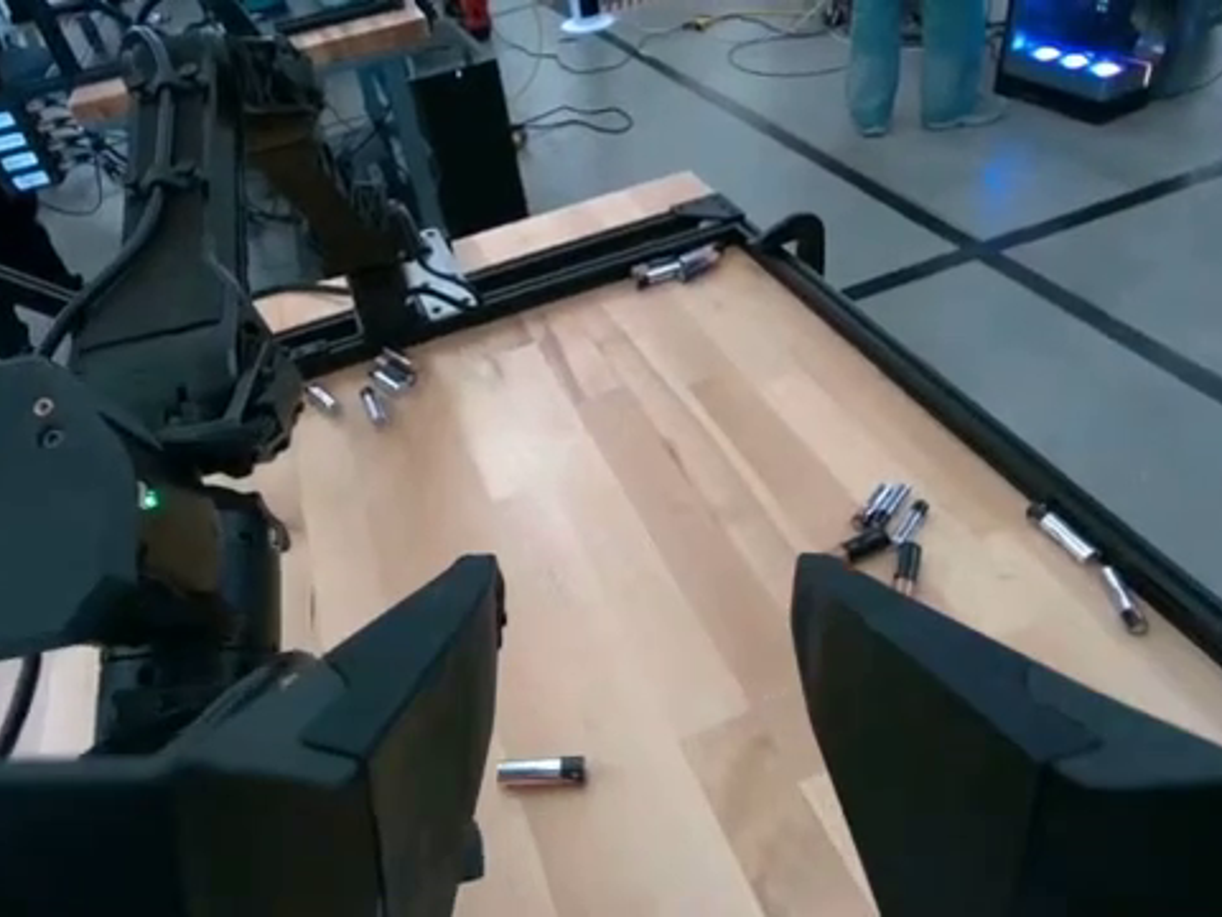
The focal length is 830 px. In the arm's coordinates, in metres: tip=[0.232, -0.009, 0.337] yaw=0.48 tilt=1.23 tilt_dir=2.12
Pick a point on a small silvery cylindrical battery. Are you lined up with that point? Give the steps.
Small silvery cylindrical battery: at (535, 773)
Spot straight below the gripper: below the image
Error right in the image ≈ -0.094 m
Error up in the image ≈ 0.162 m
Image right, in the arm's axes = (cos(yaw), sin(yaw)) = (cos(0.48), sin(0.48)) = (0.887, 0.462)
Image up, in the arm's axes = (-sin(yaw), cos(yaw)) = (-0.462, 0.887)
Move = error right × image right + error up × image up = -0.094 × (0.887, 0.462) + 0.162 × (-0.462, 0.887) = (-0.158, 0.100) m
Goal = tip + move = (0.232, -0.009) + (-0.158, 0.100) = (0.074, 0.091) m
Distance to move = √((-0.158)² + 0.100²) = 0.187 m
Lined up (within 0.02 m)? 0.187 ≥ 0.02, so no
